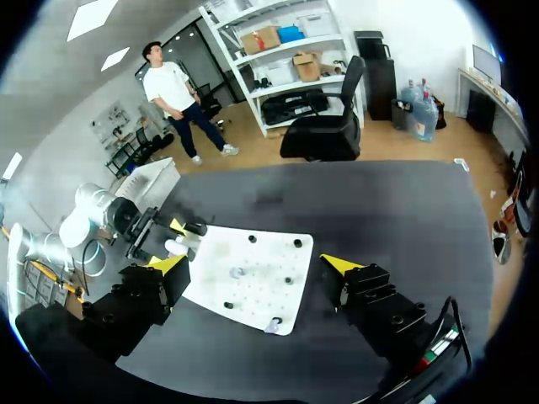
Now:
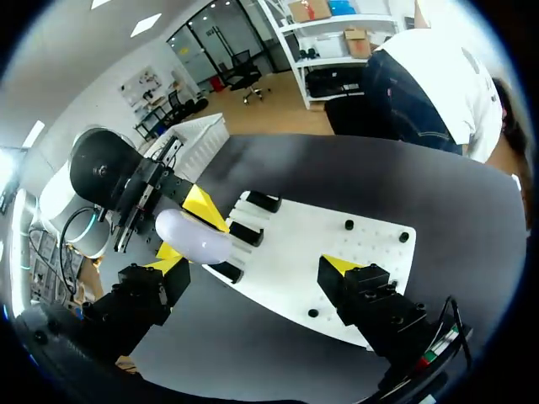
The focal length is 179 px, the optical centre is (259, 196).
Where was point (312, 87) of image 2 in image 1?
[268, 115]
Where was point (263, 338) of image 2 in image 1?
[199, 329]
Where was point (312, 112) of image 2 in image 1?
[269, 139]
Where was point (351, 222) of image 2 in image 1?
[253, 237]
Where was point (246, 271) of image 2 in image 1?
hidden
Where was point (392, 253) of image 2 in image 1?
[288, 257]
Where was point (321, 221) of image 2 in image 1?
[234, 239]
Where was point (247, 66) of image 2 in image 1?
[208, 100]
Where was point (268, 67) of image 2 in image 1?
[229, 98]
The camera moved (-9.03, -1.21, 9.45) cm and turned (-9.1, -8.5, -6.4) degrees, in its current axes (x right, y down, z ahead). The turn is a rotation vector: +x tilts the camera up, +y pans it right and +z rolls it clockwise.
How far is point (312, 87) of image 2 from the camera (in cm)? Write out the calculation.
Match in image 1: (268, 115)
Lens distortion: too large to triangulate
Depth ≈ 158.7 cm
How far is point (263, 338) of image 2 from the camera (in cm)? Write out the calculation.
Match in image 1: (199, 329)
Lens distortion: too large to triangulate
Depth ≈ 17.7 cm
